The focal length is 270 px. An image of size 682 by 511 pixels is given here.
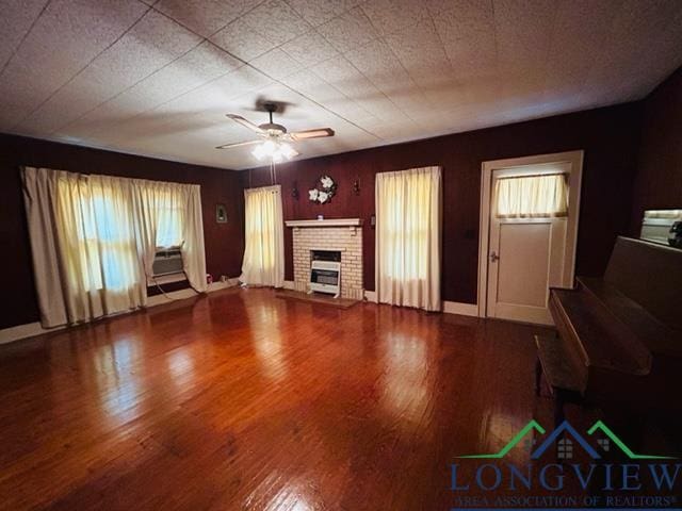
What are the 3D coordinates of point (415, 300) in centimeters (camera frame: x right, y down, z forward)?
(116, 71, 429)

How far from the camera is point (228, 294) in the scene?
219 inches

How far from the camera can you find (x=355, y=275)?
4.93 metres

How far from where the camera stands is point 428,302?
4.18 metres

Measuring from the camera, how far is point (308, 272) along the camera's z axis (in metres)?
5.51

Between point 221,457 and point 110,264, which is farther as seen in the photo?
point 110,264

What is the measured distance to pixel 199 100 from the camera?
261 centimetres

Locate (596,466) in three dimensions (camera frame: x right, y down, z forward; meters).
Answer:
(1.24, 1.03, 1.33)

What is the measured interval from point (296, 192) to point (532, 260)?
4.10m

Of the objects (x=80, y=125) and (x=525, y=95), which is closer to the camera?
(x=525, y=95)

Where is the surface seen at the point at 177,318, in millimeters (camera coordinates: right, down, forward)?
(-2471, 958, 4152)

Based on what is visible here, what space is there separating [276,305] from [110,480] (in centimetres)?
327

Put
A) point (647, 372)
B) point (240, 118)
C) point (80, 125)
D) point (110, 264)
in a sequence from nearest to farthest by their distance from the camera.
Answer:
point (647, 372)
point (240, 118)
point (80, 125)
point (110, 264)

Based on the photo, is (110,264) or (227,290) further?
(227,290)

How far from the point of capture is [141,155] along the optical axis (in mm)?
4652

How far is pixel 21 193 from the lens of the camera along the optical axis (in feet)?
11.8

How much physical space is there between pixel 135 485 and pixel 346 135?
13.1 feet

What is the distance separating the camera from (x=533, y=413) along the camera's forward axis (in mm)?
1981

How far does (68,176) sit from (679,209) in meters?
6.65

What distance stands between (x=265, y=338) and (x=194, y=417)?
1379 mm

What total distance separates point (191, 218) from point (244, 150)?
1.91 m

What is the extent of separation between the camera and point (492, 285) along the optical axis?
383cm

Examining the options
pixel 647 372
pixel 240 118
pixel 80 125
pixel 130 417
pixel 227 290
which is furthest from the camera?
pixel 227 290
